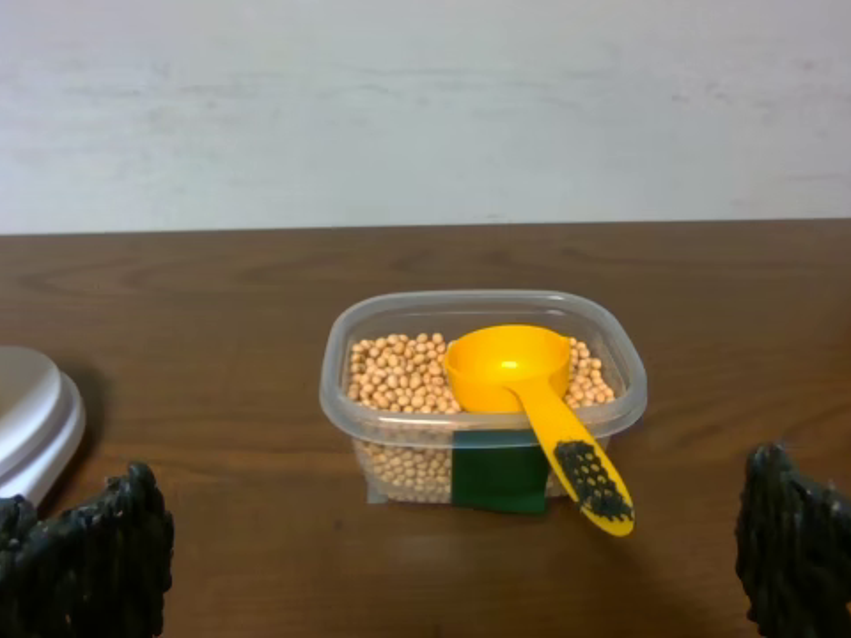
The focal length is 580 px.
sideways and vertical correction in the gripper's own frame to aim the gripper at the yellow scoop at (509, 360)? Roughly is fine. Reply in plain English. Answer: The sideways and vertical offset from the gripper's axis to the yellow scoop at (509, 360) is 4 cm to the right and 8 cm down.
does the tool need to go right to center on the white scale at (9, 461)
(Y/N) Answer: N
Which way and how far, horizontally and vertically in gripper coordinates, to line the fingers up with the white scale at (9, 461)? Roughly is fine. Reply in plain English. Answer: To line the gripper up with the white scale at (9, 461) in its own frame, it should move 22 cm to the left and 11 cm down.
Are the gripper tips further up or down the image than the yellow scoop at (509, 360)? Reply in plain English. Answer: The gripper tips are further down in the image.
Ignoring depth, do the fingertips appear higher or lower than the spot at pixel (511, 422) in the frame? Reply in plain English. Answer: The fingertips are lower in the frame.
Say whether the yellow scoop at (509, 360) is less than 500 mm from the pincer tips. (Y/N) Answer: Y
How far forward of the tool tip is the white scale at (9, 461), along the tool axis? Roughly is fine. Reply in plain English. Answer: The remaining forward travel before the fingers are even with the white scale at (9, 461) is 16 cm.
